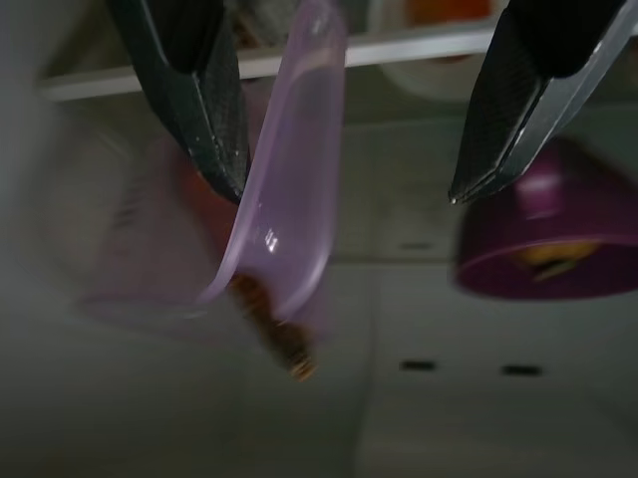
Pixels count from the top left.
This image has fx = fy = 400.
**So how far away from us is the surface at (246, 146) in this picture?**
3.8 inches

**Could you estimate how far the surface at (478, 160) is from the camera?**
3.6 inches

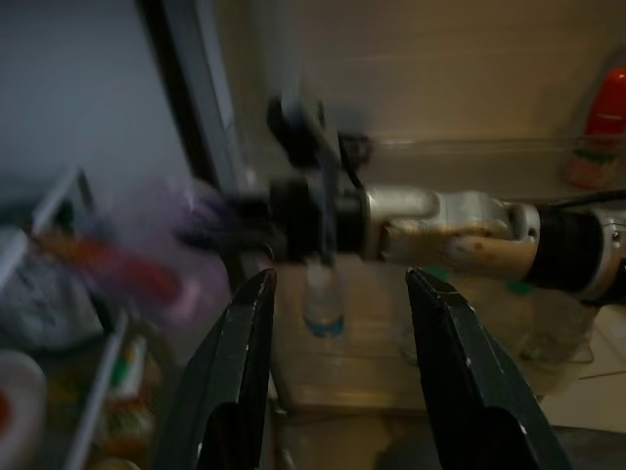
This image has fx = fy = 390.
**So how far away from us is the surface at (289, 409) in this picture?**
34.2 inches

**Could you estimate how far the surface at (110, 444) is from the camera?**
19.0 inches

